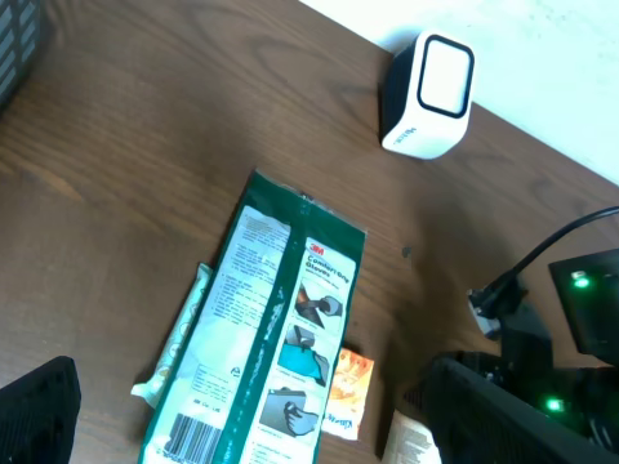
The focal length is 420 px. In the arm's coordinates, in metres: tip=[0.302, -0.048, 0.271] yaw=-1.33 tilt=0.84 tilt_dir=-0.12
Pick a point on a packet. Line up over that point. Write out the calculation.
Packet: pixel (147, 391)
Spot straight below the gripper: (119, 368)
Gap right in the image ≈ 0.023 m
Gap up in the image ≈ -0.018 m
Image right, in the arm's axes = (cos(yaw), sin(yaw)) = (cos(-1.33), sin(-1.33)) = (0.238, -0.971)
Image up, in the arm's axes = (-sin(yaw), cos(yaw)) = (0.971, 0.238)
Move = gap right · image right + gap up · image up = 0.023 · (0.238, -0.971) + (-0.018) · (0.971, 0.238) = (-0.012, -0.027) m
Target = tip + move = (0.302, -0.048) + (-0.012, -0.027) = (0.290, -0.075) m
Length of the move = √((-0.012)² + (-0.027)²) = 0.030 m
Already lined up (within 0.02 m)? 0.030 ≥ 0.02, so no
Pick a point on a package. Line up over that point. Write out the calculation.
Package: pixel (239, 413)
Spot straight below the gripper: (119, 368)
Gap right in the image ≈ 0.089 m
Gap up in the image ≈ -0.032 m
Image right, in the arm's axes = (cos(yaw), sin(yaw)) = (cos(-1.33), sin(-1.33)) = (0.238, -0.971)
Image up, in the arm's axes = (-sin(yaw), cos(yaw)) = (0.971, 0.238)
Move = gap right · image right + gap up · image up = 0.089 · (0.238, -0.971) + (-0.032) · (0.971, 0.238) = (-0.010, -0.094) m
Target = tip + move = (0.302, -0.048) + (-0.010, -0.094) = (0.292, -0.142) m
Length of the move = √((-0.010)² + (-0.094)²) = 0.095 m
Already lined up (within 0.02 m)? 0.095 ≥ 0.02, so no
